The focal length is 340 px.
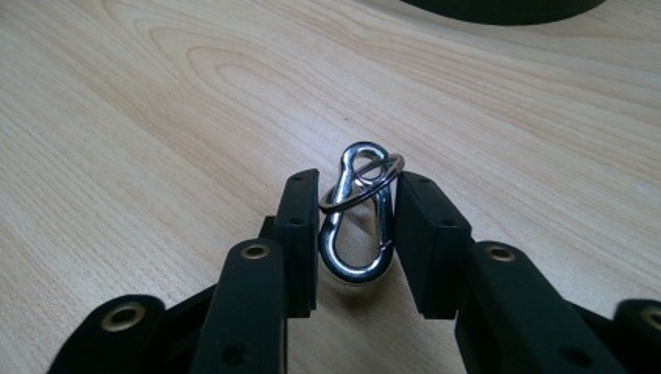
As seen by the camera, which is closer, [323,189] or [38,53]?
[323,189]

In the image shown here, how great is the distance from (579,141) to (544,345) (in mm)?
117

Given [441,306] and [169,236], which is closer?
[441,306]

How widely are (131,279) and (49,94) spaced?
0.11 meters

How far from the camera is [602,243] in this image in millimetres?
113

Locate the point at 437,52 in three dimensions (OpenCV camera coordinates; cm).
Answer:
(5.1, -6.4, 16.1)

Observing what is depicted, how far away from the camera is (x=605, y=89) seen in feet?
0.48

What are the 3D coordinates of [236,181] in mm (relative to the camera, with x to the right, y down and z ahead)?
(-36, -2, 132)

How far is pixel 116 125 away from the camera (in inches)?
5.85

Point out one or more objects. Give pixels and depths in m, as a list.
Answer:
- silver metal clip (353, 273): 0.093 m

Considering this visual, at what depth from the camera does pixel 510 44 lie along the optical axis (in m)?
0.16

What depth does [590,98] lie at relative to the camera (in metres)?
0.14

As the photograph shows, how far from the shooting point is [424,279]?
0.07 m

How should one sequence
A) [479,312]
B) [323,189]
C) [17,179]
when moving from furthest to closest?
[17,179] > [323,189] > [479,312]

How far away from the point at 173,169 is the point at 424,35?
13.3 centimetres

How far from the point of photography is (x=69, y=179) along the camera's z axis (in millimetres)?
135

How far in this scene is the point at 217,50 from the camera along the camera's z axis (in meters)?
0.17

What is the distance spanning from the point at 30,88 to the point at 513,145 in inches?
8.72
